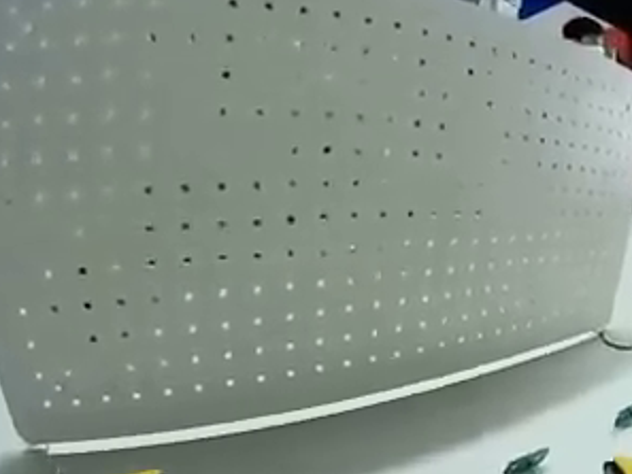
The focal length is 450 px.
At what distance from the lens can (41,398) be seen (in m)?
0.288

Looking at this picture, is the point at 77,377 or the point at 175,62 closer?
the point at 175,62

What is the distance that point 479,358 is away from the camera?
0.446 m

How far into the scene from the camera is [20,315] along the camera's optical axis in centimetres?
27.2

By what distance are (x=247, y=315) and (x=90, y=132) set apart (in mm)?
177

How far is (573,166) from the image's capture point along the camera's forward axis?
1.423ft

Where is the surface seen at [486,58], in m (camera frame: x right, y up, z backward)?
(0.146, 0.163, -0.359)

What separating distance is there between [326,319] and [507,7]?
310.1cm

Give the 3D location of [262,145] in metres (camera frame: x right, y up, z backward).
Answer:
(-0.038, 0.064, -0.312)

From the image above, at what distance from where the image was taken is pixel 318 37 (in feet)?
1.001

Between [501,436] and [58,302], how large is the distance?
374 mm

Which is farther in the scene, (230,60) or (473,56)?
(473,56)

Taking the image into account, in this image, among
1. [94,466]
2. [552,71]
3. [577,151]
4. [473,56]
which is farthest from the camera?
[577,151]

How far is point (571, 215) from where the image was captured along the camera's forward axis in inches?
17.75

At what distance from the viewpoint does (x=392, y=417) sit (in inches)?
14.93

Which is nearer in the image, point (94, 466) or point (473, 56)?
point (94, 466)

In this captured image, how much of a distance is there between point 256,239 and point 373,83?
0.146 metres

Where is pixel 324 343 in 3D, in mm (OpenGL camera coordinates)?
(6, -88, -369)

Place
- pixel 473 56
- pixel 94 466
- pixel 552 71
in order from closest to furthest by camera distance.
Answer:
pixel 94 466 → pixel 473 56 → pixel 552 71

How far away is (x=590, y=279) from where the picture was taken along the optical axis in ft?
1.626

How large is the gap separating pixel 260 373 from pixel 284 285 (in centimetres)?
7.6

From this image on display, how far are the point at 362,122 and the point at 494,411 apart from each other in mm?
291

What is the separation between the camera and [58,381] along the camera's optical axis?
0.291 m
